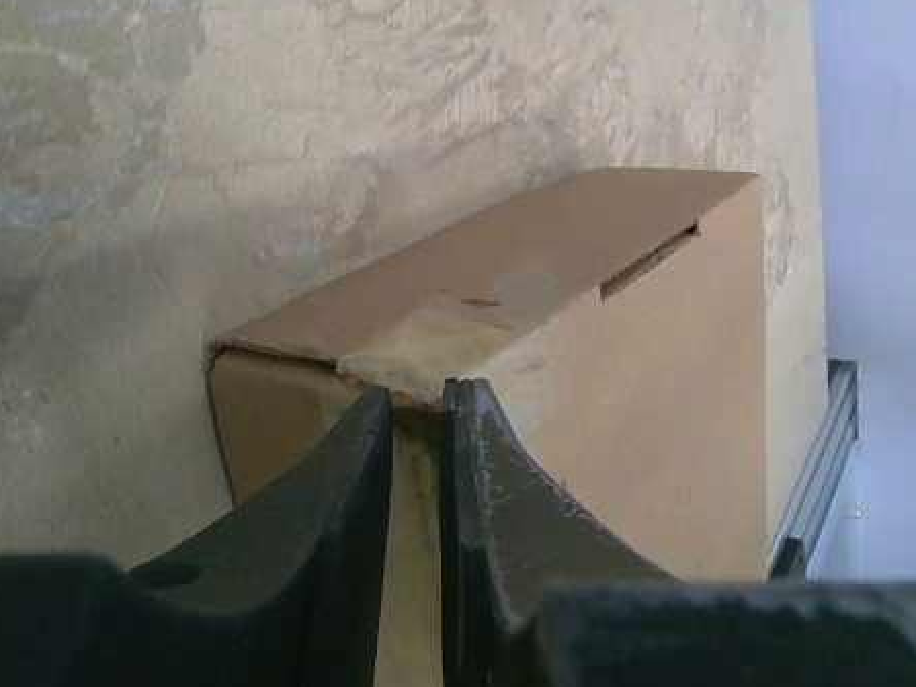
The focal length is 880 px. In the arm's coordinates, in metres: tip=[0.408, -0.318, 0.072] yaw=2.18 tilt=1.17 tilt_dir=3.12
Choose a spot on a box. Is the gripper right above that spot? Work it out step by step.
Box: at (578, 296)
Spot straight below the gripper: (261, 370)
Gap right in the image: about 0.048 m
Gap up in the image: about 0.014 m
Image right, in the arm's axes = (cos(yaw), sin(yaw)) = (cos(2.18), sin(2.18)) = (-0.572, 0.820)
Image up, in the arm's axes = (-sin(yaw), cos(yaw)) = (-0.820, -0.572)
Move = gap right * image right + gap up * image up = 0.048 * (-0.572, 0.820) + 0.014 * (-0.820, -0.572) = (-0.039, 0.031) m
Target = tip + move = (0.408, -0.318) + (-0.039, 0.031) = (0.369, -0.287) m
Length of the move = sqrt((-0.039)^2 + 0.031^2) = 0.050 m
Lined up (within 0.02 m)? 0.050 >= 0.02, so no
